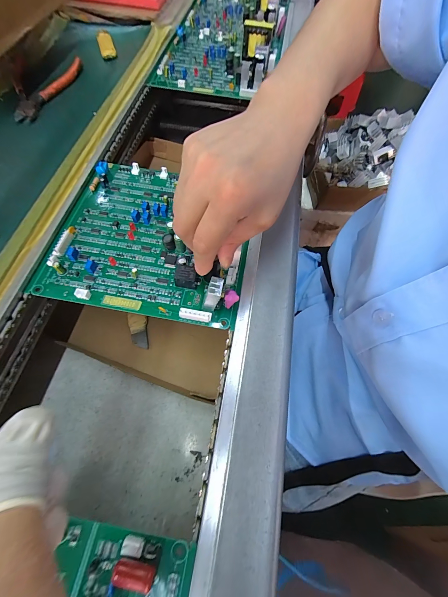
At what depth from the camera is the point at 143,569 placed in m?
0.15

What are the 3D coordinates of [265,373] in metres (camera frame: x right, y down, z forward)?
(0.031, 0.056, 0.198)

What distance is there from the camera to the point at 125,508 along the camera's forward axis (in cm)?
25.0

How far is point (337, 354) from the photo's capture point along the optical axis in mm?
292

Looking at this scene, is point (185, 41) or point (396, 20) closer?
point (396, 20)

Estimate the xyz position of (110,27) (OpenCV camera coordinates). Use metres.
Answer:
(-0.192, -0.458, 0.445)

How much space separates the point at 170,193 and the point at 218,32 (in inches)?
16.33

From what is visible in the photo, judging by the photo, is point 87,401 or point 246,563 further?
point 87,401

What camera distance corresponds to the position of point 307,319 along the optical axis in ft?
1.08

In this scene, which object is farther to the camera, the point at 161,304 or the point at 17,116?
the point at 17,116

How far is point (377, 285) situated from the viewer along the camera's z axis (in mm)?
173

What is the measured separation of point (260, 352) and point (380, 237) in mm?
117

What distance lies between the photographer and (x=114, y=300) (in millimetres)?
233

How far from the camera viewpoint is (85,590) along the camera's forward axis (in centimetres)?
15.1

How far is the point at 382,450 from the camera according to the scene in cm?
28.5

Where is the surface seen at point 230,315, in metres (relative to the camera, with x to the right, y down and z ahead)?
(0.005, 0.015, 0.229)

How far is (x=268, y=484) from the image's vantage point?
0.17 m

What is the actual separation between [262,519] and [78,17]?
75.0 cm

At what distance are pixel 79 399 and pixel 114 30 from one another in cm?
58.1

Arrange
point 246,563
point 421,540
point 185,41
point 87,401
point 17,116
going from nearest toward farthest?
point 246,563 < point 87,401 < point 17,116 < point 185,41 < point 421,540

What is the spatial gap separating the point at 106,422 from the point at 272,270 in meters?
0.23

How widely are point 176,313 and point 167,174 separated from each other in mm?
173

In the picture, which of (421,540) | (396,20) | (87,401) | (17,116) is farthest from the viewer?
(421,540)
